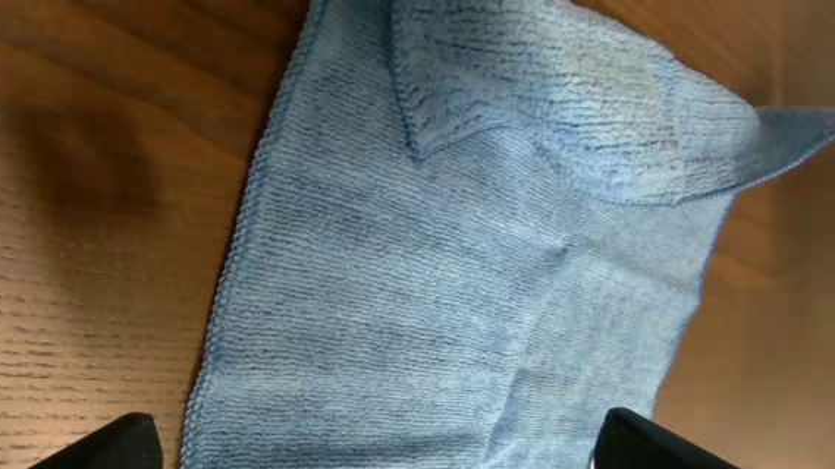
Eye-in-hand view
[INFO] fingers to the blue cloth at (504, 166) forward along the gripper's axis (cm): 12.2
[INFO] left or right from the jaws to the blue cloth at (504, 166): right
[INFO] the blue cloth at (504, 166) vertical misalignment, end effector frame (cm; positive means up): +2.3
